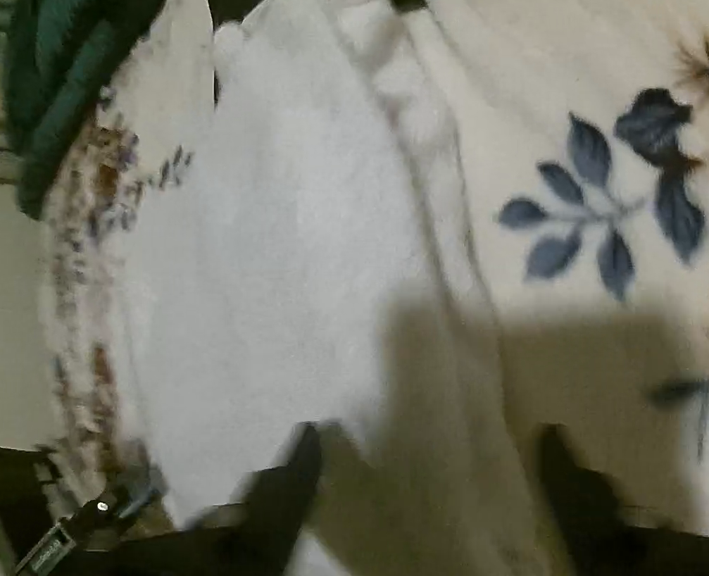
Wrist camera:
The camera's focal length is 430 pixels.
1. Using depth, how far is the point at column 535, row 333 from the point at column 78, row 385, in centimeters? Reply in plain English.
Straight-line distance, the point at column 535, row 333 to the point at column 78, row 385: 81.2 centimeters.
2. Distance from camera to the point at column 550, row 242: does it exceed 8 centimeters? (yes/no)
yes
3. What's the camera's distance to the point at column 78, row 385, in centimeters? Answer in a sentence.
The z-distance from the camera to the point at column 78, row 385 is 68.6 centimeters.
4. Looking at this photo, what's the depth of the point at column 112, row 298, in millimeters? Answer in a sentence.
From where the picture was taken, the point at column 112, row 298 is about 501 millimeters away.
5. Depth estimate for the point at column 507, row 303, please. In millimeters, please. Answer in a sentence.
Along the camera's viewing axis, the point at column 507, row 303 is 162 millimeters out.
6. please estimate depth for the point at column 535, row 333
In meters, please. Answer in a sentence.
Along the camera's viewing axis, the point at column 535, row 333 is 0.154 meters out.
